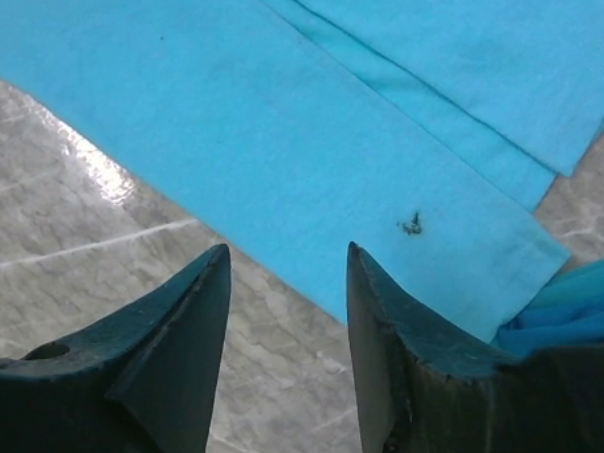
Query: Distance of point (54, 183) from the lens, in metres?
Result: 0.271m
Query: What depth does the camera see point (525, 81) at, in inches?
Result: 10.0in
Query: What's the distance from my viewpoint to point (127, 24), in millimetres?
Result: 256mm
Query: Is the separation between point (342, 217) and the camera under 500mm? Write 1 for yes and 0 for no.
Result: 1
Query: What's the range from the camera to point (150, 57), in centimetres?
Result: 25.8cm
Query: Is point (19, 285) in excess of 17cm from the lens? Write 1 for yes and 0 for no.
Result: 1
